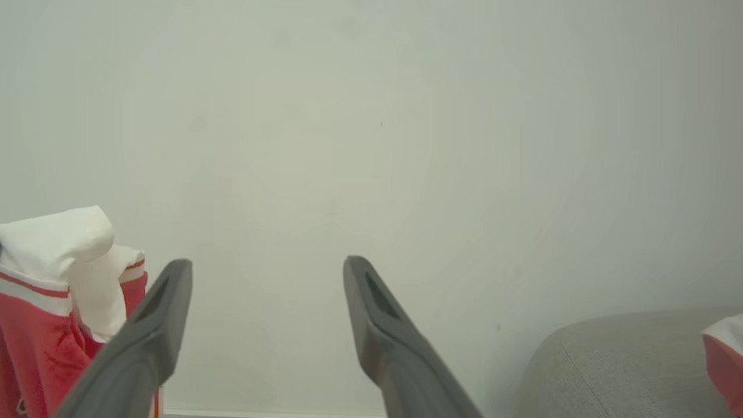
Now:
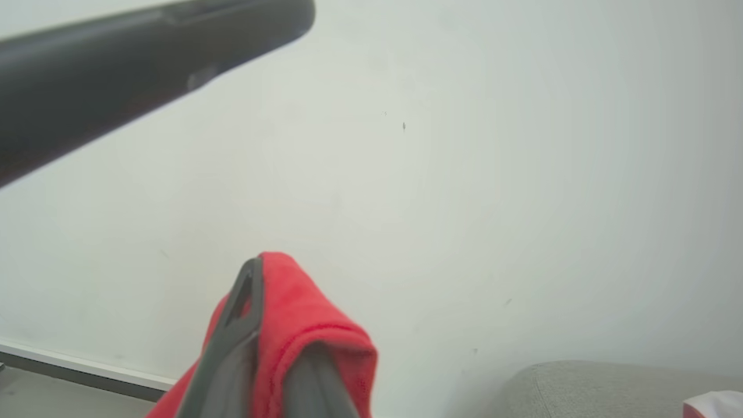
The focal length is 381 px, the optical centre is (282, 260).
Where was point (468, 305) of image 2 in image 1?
[481, 284]
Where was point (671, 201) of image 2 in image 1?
[656, 146]
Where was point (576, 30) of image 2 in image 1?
[526, 6]
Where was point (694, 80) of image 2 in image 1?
[650, 29]
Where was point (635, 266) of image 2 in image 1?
[636, 215]
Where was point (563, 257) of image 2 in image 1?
[563, 221]
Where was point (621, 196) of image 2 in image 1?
[606, 151]
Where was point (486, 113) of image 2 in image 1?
[458, 99]
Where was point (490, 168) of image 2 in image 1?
[474, 149]
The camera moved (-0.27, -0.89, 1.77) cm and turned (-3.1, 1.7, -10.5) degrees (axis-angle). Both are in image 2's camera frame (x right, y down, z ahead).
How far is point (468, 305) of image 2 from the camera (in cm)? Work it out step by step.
Same point in image 1: (481, 284)
Lens distortion: small
Without the rotation = (481, 284) rotated by (3.1, -1.7, 10.5) degrees = (460, 297)
Shift in x = 460 - 468 = -8 px, too small to triangulate
Estimated depth ~ 55.4 cm
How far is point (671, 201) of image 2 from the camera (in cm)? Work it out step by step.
Same point in image 1: (656, 146)
Lens distortion: too large to triangulate
Estimated depth ~ 44.2 cm
